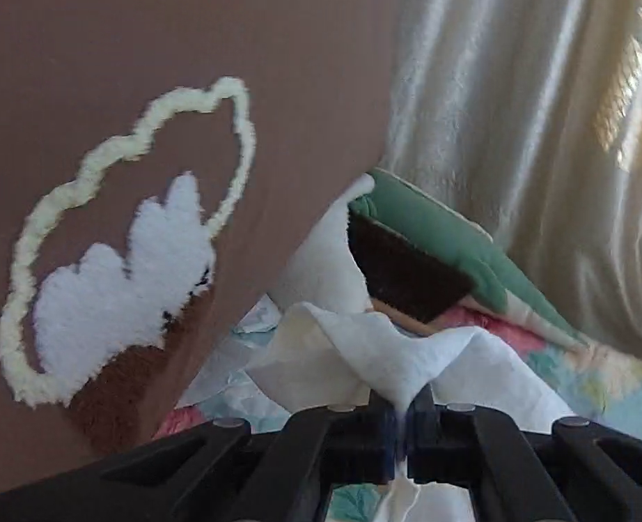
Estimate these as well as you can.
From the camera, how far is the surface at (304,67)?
Looks like 290 mm.
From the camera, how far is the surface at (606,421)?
Looks like 494 mm.
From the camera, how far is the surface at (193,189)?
Looks like 210 mm.
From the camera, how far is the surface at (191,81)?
Looks like 197 mm.
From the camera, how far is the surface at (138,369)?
Looks like 198 mm.
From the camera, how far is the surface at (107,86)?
Looks like 160 mm.
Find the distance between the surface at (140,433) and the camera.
It's roughly 211 mm from the lens.
